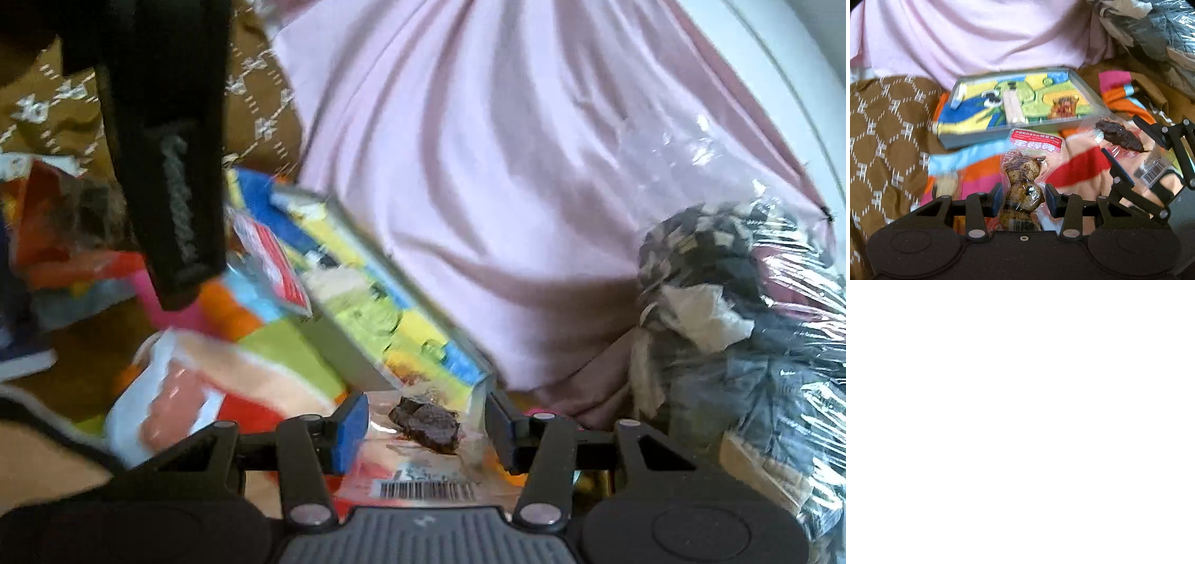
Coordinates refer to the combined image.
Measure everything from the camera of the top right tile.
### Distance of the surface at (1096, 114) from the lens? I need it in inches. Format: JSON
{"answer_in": 11.7}

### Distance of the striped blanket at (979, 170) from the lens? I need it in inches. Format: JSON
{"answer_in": 11.0}

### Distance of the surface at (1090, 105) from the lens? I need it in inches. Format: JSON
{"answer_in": 14.4}

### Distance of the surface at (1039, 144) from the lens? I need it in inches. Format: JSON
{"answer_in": 7.0}

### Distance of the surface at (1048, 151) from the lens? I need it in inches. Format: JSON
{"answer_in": 6.9}

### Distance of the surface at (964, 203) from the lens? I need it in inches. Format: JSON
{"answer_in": 3.6}

